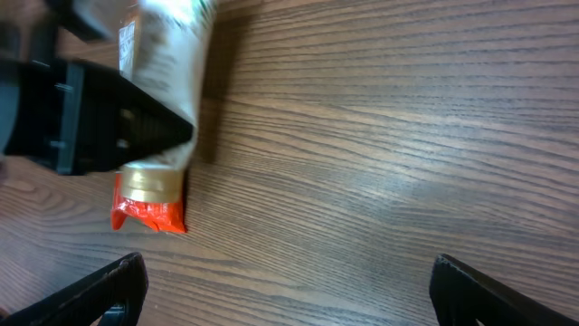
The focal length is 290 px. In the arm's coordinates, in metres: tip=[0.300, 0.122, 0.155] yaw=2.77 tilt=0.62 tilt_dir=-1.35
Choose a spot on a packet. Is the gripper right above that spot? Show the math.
Packet: pixel (166, 32)
Spot straight below the gripper: (360, 217)
Error right in the image ≈ -0.147 m
Error up in the image ≈ 0.153 m
Image right, in the arm's axes = (cos(yaw), sin(yaw)) = (cos(2.77), sin(2.77)) = (-0.932, 0.363)
Image up, in the arm's axes = (-sin(yaw), cos(yaw)) = (-0.363, -0.932)
Move = error right × image right + error up × image up = -0.147 × (-0.932, 0.363) + 0.153 × (-0.363, -0.932) = (0.081, -0.196) m
New position = tip + move = (0.300, 0.122) + (0.081, -0.196) = (0.381, -0.074) m
Length of the move = √(0.081² + (-0.196)²) = 0.212 m
Lined up (within 0.02 m)? 0.212 ≥ 0.02, so no
